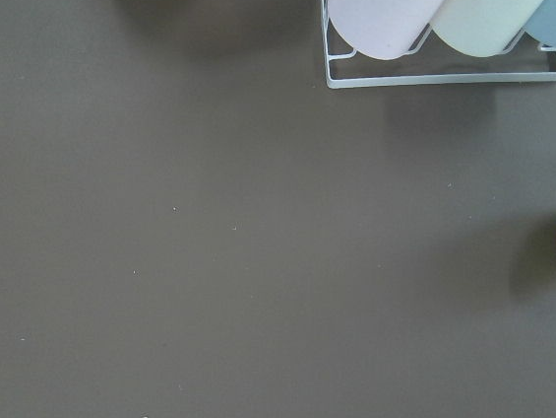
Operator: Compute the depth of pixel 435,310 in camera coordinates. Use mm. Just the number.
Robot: 393
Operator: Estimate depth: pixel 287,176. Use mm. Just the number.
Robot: 418
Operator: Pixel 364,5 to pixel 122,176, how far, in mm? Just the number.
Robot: 251
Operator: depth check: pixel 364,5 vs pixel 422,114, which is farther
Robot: pixel 422,114
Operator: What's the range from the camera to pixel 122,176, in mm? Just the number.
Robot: 417
